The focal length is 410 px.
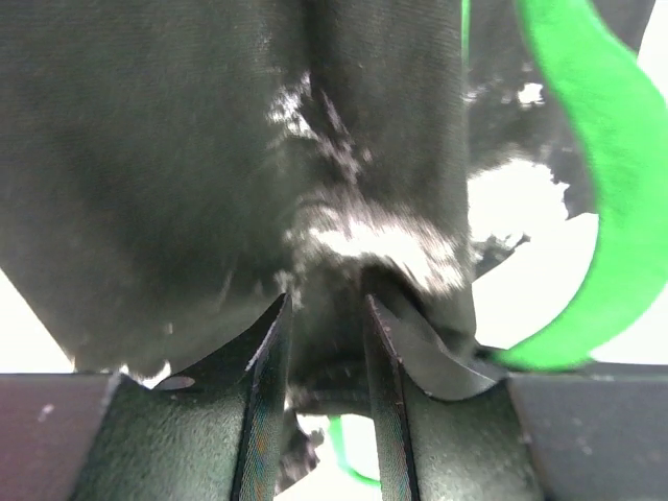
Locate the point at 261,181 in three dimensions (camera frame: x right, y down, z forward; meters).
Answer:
(-0.026, -0.026, 0.147)

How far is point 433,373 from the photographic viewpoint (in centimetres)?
7.9

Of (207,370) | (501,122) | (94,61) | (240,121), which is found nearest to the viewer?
(207,370)

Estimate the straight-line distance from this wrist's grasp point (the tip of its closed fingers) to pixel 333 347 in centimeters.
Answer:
4.0

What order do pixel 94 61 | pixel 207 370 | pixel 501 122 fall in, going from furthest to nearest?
1. pixel 501 122
2. pixel 94 61
3. pixel 207 370

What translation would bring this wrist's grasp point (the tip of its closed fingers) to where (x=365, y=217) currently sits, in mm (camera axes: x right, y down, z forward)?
(15, -31, 1)

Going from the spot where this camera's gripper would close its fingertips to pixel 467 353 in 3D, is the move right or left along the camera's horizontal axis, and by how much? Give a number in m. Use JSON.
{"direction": "right", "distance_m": 0.056}

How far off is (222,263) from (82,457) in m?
0.13

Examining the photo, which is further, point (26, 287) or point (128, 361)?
point (128, 361)

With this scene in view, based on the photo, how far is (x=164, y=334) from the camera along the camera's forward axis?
15.2cm

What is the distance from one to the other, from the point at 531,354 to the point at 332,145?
0.344 feet

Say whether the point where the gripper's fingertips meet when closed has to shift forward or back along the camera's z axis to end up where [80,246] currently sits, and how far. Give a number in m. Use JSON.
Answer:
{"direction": "back", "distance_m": 0.023}

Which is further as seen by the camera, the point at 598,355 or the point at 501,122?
the point at 501,122

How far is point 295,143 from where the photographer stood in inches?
5.65

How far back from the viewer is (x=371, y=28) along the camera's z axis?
10.7 cm

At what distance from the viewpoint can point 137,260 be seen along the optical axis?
13.8 cm

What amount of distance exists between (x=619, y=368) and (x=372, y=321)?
0.10 meters

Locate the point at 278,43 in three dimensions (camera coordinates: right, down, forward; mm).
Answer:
(-17, -64, 124)

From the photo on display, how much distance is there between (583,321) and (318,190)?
0.329 ft

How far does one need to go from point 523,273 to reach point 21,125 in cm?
31.4

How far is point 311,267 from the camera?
0.550ft

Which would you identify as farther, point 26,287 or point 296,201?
point 296,201

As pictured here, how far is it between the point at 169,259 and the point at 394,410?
101mm

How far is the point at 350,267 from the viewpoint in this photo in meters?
0.17

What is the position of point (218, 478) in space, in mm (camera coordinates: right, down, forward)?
(-17, 34, 61)

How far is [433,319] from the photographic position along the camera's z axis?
157 millimetres

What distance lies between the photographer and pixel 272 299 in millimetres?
169
